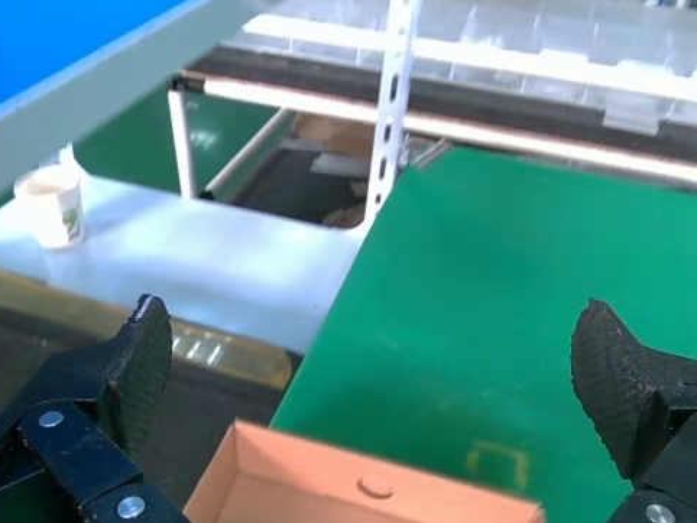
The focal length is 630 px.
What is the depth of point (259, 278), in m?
0.775
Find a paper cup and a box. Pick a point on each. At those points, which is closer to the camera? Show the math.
Paper cup: at (52, 205), depth ≈ 75.1 cm
Box: at (363, 509), depth ≈ 38.8 cm
Comparison: 38.8 < 75.1
Closer to the camera: box
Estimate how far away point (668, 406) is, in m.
0.115
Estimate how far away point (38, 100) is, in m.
0.172
